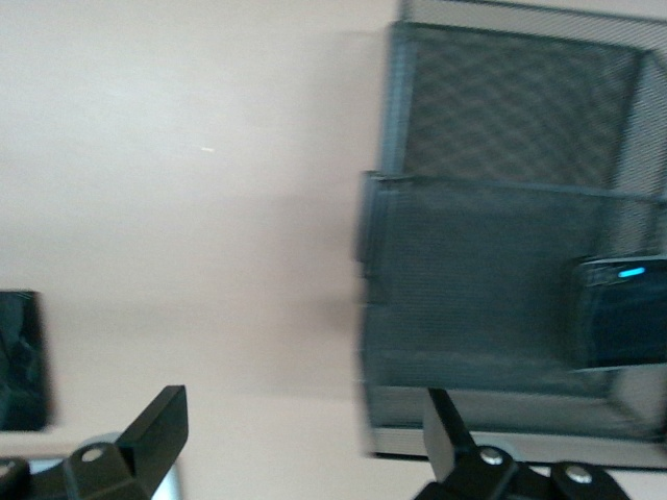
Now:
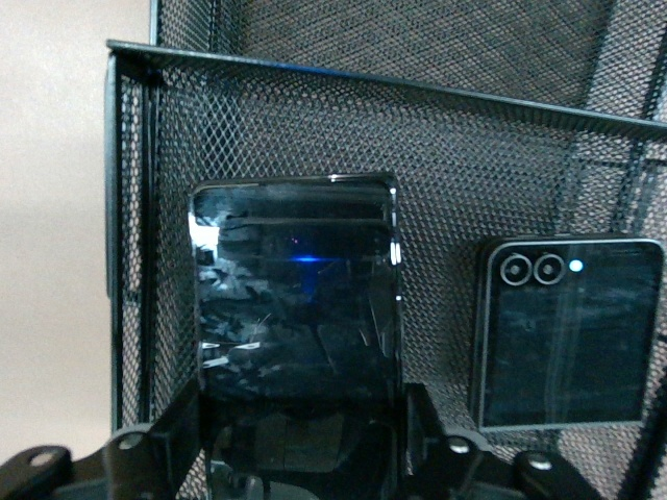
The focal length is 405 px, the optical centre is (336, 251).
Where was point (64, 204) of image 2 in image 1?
[262, 241]
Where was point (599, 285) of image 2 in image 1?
[647, 283]
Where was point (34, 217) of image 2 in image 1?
[242, 250]
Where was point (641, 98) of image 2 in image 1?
[665, 157]
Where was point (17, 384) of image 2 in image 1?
[223, 368]
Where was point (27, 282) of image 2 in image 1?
[234, 296]
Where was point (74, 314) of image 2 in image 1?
[265, 316]
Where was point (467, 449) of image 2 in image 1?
on the gripper
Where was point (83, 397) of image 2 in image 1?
[268, 376]
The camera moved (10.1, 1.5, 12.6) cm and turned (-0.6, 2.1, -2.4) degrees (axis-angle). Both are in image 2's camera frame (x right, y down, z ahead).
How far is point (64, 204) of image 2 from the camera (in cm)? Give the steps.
In image 1: (262, 241)
Lens distortion: small
With the camera's turn undone = (262, 241) rotated by (0.6, -2.1, 2.4) degrees = (247, 233)
Shift in x = 247 - 64 = 183 px
Pixels from centre = 247 - 336 = -89 px
Depth = (focal length · move right - pixels from centre · move ahead) / shift = (405 · 10.1 - (-89) · 12.6) / 183 = (4090.5 - (-1121.4)) / 183 = 5211.9 / 183 = 28.5 cm
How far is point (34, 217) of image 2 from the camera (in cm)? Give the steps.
In image 1: (242, 250)
Lens distortion: small
With the camera's turn undone = (242, 250) rotated by (0.6, -2.1, 2.4) degrees = (226, 241)
Shift in x = 226 - 34 = 192 px
Pixels from centre = 226 - 336 = -110 px
Depth = (focal length · move right - pixels from centre · move ahead) / shift = (405 · 10.1 - (-110) · 12.6) / 192 = (4090.5 - (-1386)) / 192 = 5476.5 / 192 = 28.5 cm
